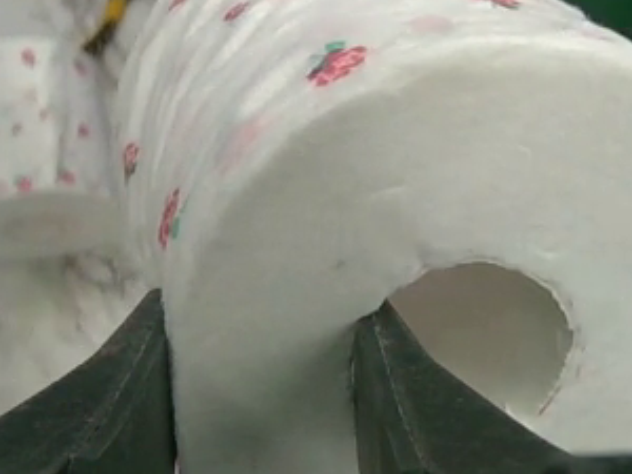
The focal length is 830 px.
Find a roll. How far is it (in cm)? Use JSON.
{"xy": [30, 180], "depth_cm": 50.2}
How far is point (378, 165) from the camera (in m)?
0.113
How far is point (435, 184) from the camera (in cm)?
11.6
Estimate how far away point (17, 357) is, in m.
0.558
